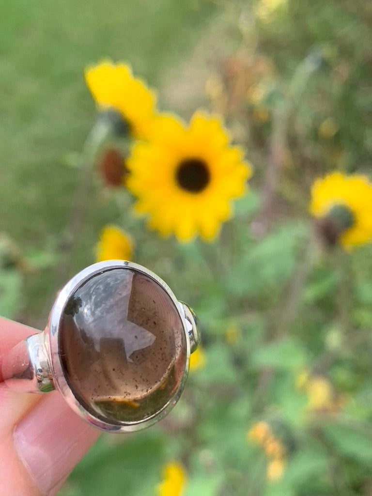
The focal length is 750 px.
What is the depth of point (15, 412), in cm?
10.0
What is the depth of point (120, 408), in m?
0.09
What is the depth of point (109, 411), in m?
0.09
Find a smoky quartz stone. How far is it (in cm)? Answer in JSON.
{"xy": [122, 346], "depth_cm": 8.9}
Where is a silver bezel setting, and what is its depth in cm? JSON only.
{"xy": [56, 355], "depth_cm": 8.9}
